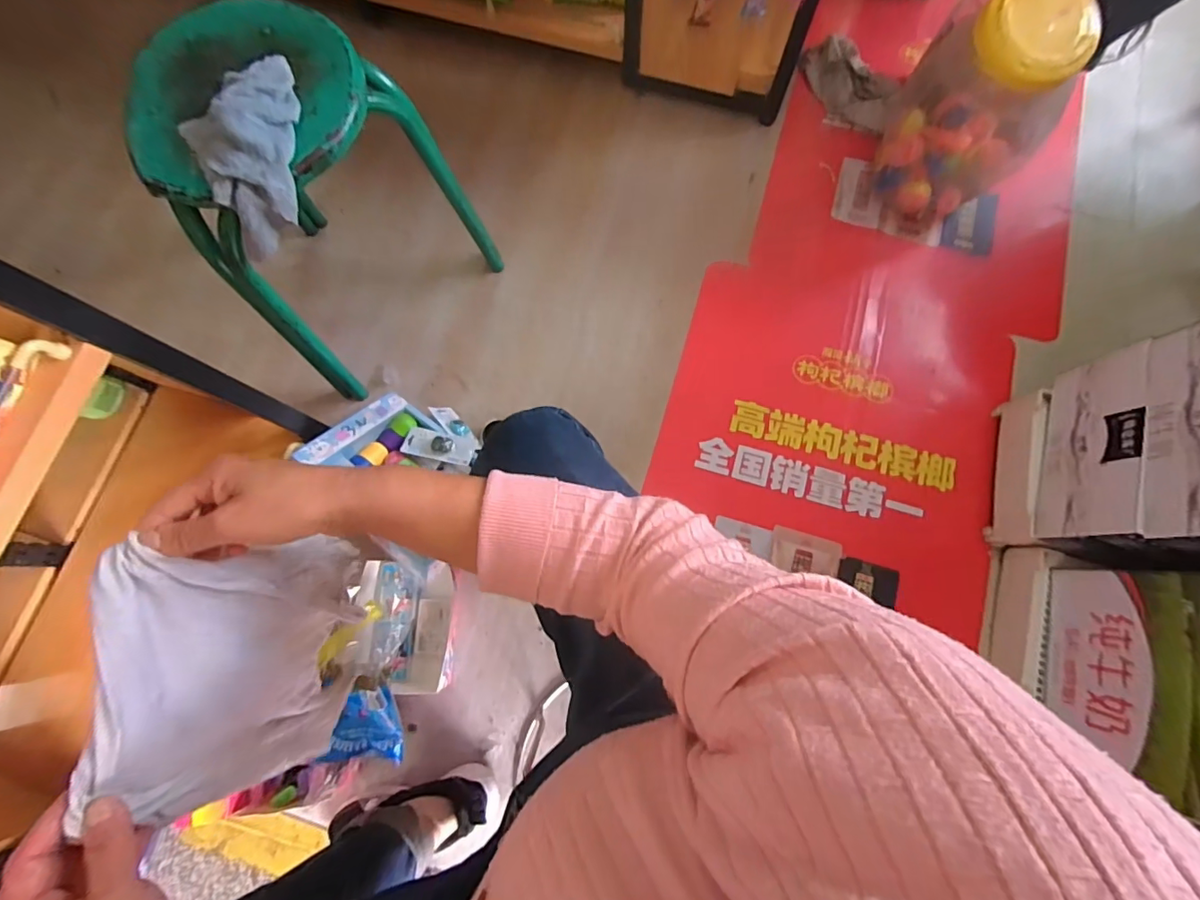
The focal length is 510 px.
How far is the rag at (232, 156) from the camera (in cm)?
54.8
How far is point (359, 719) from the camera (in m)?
0.674
